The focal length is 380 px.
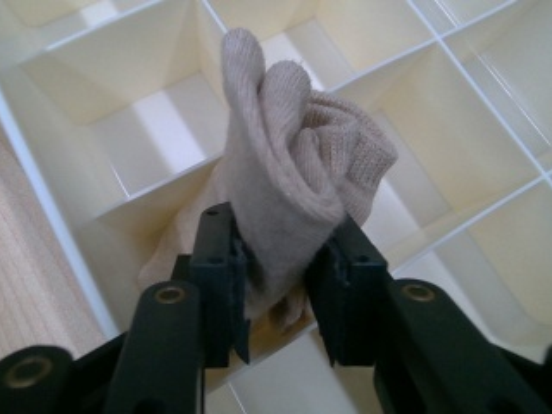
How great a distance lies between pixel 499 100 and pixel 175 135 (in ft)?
0.49

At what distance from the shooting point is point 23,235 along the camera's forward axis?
144mm

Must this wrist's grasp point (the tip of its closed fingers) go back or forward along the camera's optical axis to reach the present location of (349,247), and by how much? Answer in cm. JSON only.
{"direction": "back", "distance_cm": 3.5}

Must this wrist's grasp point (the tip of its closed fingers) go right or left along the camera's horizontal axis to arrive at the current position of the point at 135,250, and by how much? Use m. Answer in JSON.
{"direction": "left", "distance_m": 0.051}

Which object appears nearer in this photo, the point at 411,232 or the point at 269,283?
the point at 269,283

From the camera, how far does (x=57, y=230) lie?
0.07 m

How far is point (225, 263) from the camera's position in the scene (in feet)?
0.23

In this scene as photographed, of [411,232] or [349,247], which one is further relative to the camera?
[411,232]

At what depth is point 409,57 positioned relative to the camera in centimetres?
13.6

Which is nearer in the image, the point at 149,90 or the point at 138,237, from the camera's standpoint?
the point at 138,237

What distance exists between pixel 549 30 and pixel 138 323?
0.625 ft

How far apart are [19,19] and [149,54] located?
73 millimetres

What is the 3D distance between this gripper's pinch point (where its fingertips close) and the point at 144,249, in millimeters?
59

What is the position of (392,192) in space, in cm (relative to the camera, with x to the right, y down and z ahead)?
(5.0, -0.6, 16.9)

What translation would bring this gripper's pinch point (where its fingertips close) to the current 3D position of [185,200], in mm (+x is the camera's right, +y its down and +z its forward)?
(-27, -8, 3)

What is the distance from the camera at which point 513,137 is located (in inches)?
5.04

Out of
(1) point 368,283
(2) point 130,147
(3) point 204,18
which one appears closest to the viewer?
(1) point 368,283

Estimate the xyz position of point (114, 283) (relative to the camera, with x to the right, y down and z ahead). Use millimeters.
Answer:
(-39, 19, 88)

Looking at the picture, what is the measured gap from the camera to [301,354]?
147 mm

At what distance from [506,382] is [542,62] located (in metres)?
0.17

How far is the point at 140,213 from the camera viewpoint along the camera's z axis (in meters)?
0.12

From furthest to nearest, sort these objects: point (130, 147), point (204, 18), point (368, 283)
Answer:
point (130, 147) > point (204, 18) > point (368, 283)

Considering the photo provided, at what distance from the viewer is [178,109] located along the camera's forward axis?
0.16m

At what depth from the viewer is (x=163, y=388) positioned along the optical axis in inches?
1.83

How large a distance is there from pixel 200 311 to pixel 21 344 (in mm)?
116

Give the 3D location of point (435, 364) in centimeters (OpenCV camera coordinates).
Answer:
(2.1, 2.1, 5.3)
